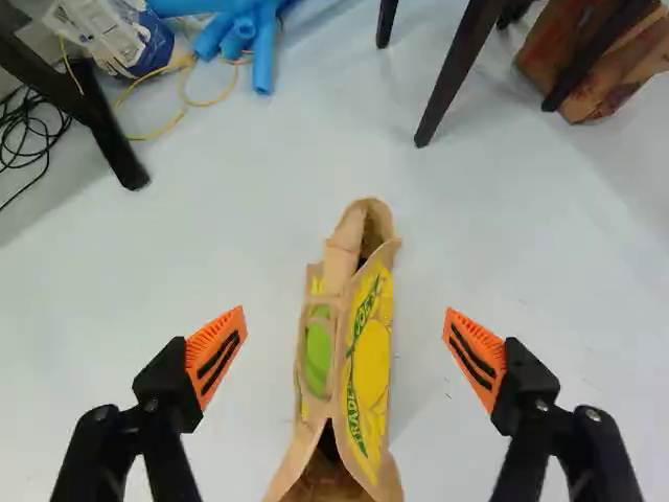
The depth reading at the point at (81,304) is 654 mm.
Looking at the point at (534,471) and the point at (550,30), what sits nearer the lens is the point at (534,471).
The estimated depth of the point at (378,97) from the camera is 776 mm.
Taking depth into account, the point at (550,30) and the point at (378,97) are 502 mm apart.
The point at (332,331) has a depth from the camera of 376 mm.
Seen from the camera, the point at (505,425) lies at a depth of 114 mm.
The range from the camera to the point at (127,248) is 684 mm.
